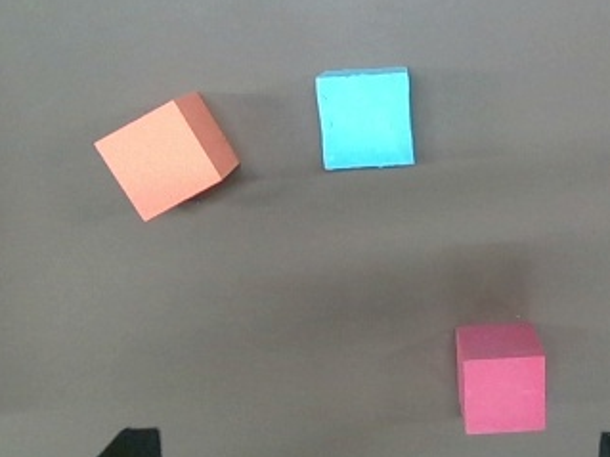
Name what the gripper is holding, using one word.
Nothing
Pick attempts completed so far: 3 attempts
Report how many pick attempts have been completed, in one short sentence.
3 attempts have been completed.
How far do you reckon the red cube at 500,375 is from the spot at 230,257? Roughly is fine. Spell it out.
Twenty-two centimetres
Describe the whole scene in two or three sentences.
Three plain blocks, one orange, one light blue and one pink, sit apart from each other on a grey surface. The orange and blue blocks are toward the top, and the pink one is at the lower right. Small dark shapes, likely gripper tips, show at the bottom edge.
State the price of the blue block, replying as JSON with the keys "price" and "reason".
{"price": null, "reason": "The price can't be told from the photo."}
